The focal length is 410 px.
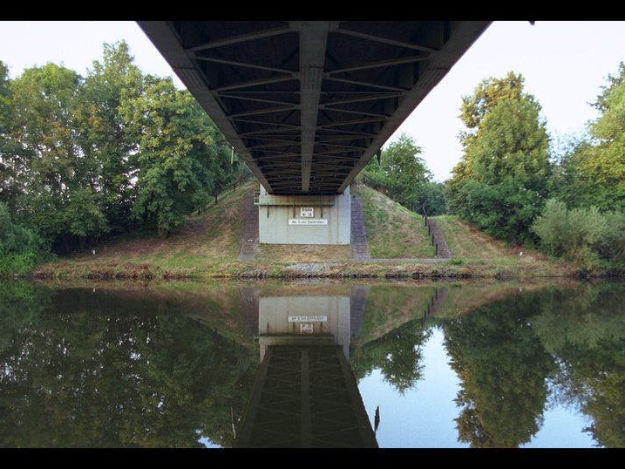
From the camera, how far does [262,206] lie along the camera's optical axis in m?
28.7

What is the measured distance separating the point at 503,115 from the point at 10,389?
30.6 meters

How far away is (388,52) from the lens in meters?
8.07

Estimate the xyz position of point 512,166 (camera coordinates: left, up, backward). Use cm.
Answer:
(-1355, 459, -2796)

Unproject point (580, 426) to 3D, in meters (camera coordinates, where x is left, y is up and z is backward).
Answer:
(-3.34, -2.40, -5.14)

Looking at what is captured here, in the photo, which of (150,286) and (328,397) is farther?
(150,286)

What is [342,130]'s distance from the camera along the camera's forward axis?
12360 millimetres

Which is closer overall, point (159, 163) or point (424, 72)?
point (424, 72)

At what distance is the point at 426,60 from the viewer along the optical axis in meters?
7.34

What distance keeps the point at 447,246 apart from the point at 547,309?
15.2m

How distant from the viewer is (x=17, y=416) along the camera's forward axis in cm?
525

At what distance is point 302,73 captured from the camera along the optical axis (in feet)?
25.1

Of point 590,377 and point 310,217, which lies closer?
point 590,377

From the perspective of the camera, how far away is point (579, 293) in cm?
1693

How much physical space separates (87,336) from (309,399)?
20.6 feet

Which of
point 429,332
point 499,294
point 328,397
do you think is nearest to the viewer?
point 328,397

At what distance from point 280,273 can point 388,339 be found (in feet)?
45.7

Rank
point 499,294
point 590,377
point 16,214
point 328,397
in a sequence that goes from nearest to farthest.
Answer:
1. point 328,397
2. point 590,377
3. point 499,294
4. point 16,214

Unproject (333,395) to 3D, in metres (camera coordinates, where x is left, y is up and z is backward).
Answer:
(-0.30, -2.31, -5.93)

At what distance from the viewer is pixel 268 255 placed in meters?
26.5

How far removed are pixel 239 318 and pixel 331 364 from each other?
4.92 meters

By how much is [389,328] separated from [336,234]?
1806 centimetres

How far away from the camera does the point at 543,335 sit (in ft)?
32.1
